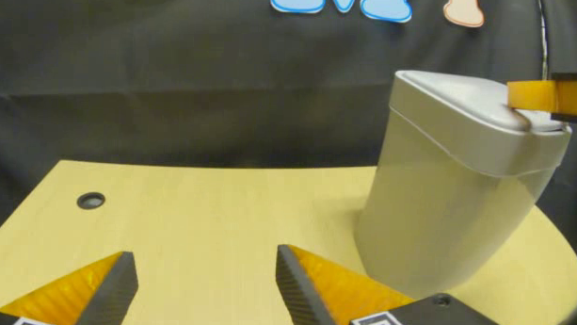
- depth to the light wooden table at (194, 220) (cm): 49.7
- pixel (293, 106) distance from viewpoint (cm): 68.3
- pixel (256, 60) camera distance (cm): 60.3
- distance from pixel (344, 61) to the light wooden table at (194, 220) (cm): 50.6
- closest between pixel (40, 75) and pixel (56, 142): pixel (40, 75)
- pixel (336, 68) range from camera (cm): 66.4
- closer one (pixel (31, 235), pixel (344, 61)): pixel (31, 235)
